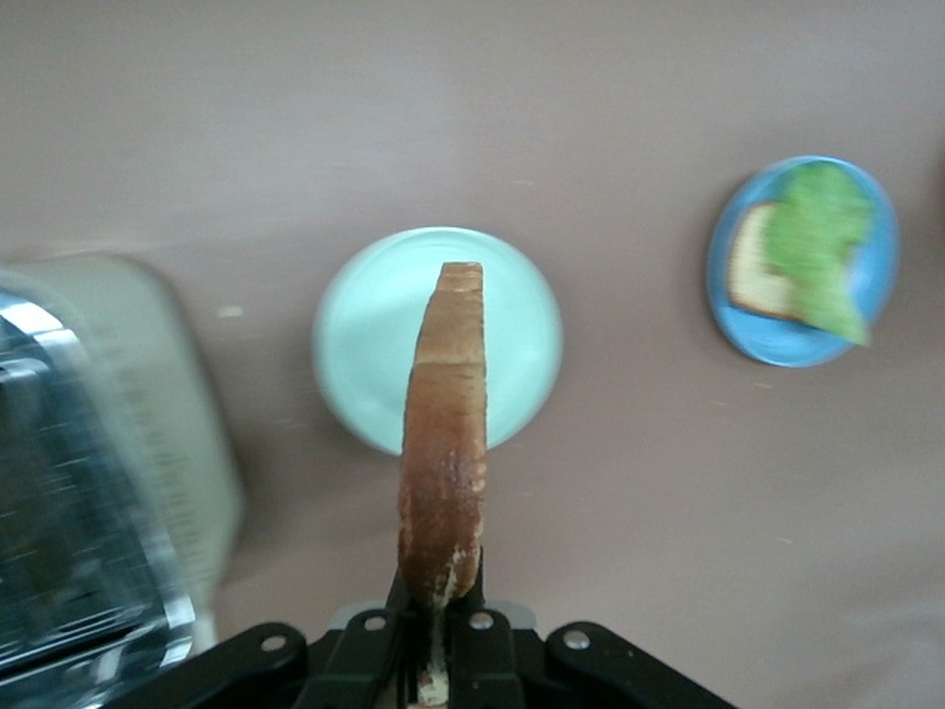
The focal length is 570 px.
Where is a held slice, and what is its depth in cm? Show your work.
Location: (443, 443)
Edge pixels: (400, 481), (484, 487)
Size in the image = √((484 - 400)² + (487 - 481)²) = 84 px
Actual size ≈ 1.8 cm
Depth = focal length × actual size / size in the image = 570 × 1.8 / 84 = 12.2 cm
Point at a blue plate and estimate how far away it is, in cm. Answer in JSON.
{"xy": [882, 288], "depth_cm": 56.1}
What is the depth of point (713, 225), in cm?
52.6
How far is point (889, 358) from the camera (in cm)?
59.5
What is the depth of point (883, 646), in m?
0.690
